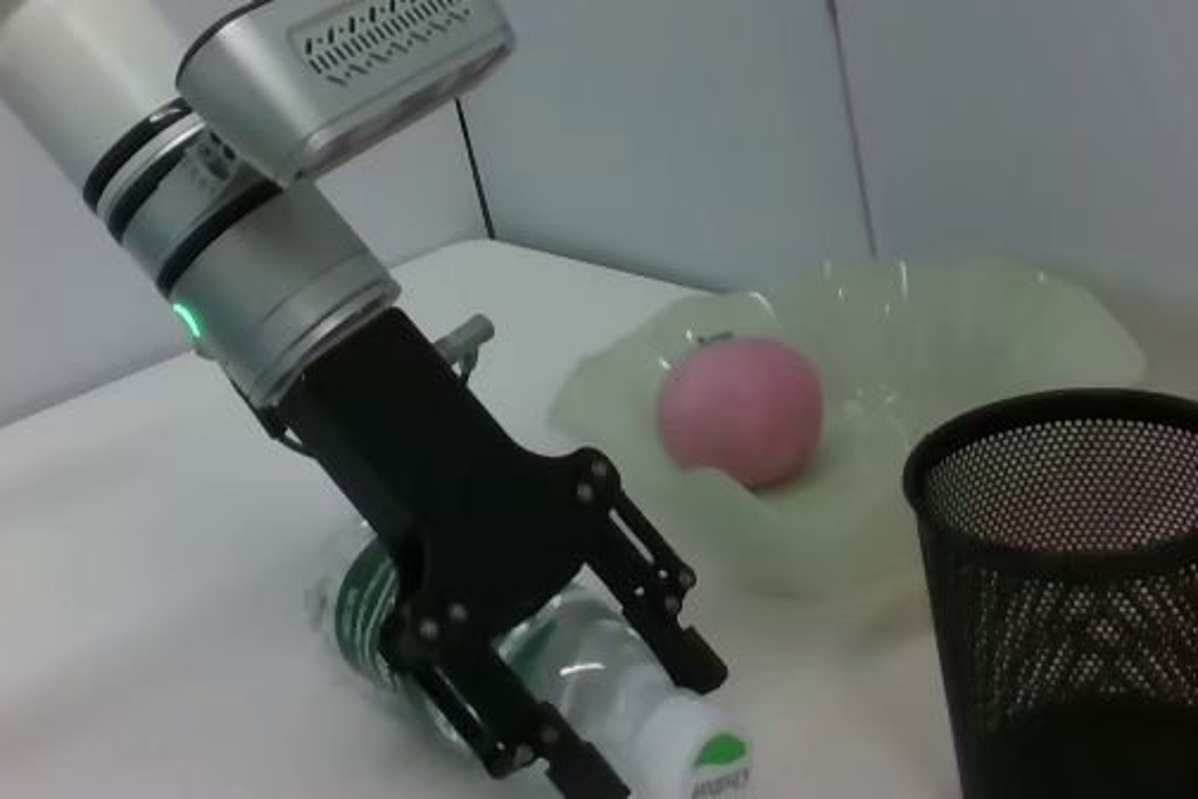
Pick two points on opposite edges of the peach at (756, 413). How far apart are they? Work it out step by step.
Real size: about 6.6 cm
Endpoints: (664, 382), (822, 435)
Size in pixels = sqrt((822 - 664)^2 + (435 - 382)^2) = 167 px
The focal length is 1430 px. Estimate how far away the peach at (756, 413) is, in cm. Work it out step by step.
Depth = focal length * real size / size in pixels = 1430 * 6.6 / 167 = 56.5 cm
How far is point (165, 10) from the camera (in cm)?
91.5
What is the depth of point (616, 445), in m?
0.59
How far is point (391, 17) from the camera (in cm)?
36.1
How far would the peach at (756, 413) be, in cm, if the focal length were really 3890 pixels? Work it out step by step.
Depth = focal length * real size / size in pixels = 3890 * 6.6 / 167 = 153.7 cm
